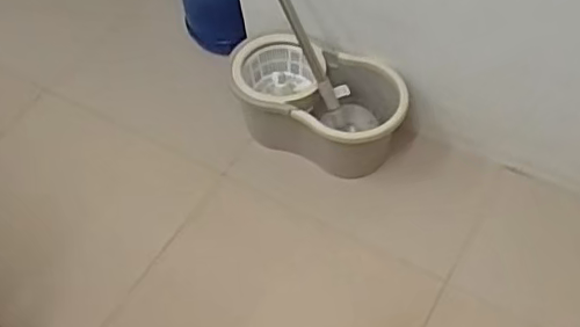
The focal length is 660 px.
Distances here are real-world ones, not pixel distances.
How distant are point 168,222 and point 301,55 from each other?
55.5cm

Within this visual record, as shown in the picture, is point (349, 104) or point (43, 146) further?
point (43, 146)

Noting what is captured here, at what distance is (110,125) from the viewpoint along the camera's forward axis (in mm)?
1811

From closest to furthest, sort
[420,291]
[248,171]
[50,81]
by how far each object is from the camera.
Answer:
[420,291] < [248,171] < [50,81]

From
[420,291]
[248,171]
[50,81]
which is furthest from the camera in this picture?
[50,81]

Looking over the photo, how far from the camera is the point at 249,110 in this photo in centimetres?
160.6

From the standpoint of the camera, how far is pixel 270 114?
156.9cm

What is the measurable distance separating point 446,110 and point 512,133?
0.177m

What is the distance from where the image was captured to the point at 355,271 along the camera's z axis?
5.065 ft

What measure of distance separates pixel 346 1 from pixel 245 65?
30.3 cm

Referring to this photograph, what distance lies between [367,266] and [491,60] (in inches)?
23.31

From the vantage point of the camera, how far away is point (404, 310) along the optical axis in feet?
4.907

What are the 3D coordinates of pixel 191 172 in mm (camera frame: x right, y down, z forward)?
(-254, 23, 1707)

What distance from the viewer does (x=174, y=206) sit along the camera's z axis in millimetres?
1722

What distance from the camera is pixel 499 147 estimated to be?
66.74 inches

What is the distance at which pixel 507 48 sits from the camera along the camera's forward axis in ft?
5.196

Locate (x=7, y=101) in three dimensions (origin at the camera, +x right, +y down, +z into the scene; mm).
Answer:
(-811, -178, 1903)

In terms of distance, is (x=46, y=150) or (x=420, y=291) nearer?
(x=420, y=291)

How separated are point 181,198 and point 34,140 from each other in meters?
0.502

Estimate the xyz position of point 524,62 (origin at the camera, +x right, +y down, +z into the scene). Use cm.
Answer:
(57.1, -24.7, 158.5)

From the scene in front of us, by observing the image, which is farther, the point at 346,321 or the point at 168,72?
the point at 168,72

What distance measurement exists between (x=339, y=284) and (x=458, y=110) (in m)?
0.556

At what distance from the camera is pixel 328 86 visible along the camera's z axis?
5.115 ft
